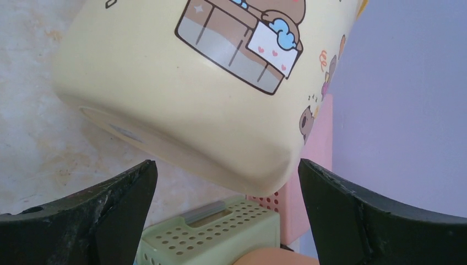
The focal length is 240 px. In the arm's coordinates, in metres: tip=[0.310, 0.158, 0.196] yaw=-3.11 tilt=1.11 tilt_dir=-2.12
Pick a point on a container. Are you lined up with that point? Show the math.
Container: at (208, 237)
Going straight down, the gripper lands at: (110, 149)
Gap right in the image ≈ 0.093 m
Gap up in the image ≈ -0.111 m
Image right, in the arm's axes = (cos(yaw), sin(yaw)) = (cos(-3.11), sin(-3.11)) = (-1.000, -0.032)
Image up, in the arm's axes = (-sin(yaw), cos(yaw)) = (0.032, -1.000)
Move = gap right · image right + gap up · image up = 0.093 · (-1.000, -0.032) + (-0.111) · (0.032, -1.000) = (-0.097, 0.108) m
New position = tip + move = (0.310, 0.158) + (-0.097, 0.108) = (0.213, 0.266) m
Length of the move = √((-0.097)² + 0.108²) = 0.145 m
Lined up (within 0.02 m)? 0.145 ≥ 0.02, so no
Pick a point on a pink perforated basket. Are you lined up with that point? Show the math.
Pink perforated basket: at (284, 201)
Going straight down, the gripper lands at: (110, 149)
Gap right in the image ≈ 0.244 m
Gap up in the image ≈ -0.097 m
Image right, in the arm's axes = (cos(yaw), sin(yaw)) = (cos(-3.11), sin(-3.11)) = (-1.000, -0.032)
Image up, in the arm's axes = (-sin(yaw), cos(yaw)) = (0.032, -1.000)
Move = gap right · image right + gap up · image up = 0.244 · (-1.000, -0.032) + (-0.097) · (0.032, -1.000) = (-0.247, 0.089) m
New position = tip + move = (0.310, 0.158) + (-0.247, 0.089) = (0.063, 0.247) m
Length of the move = √((-0.247)² + 0.089²) = 0.263 m
Lined up (within 0.02 m)? 0.263 ≥ 0.02, so no
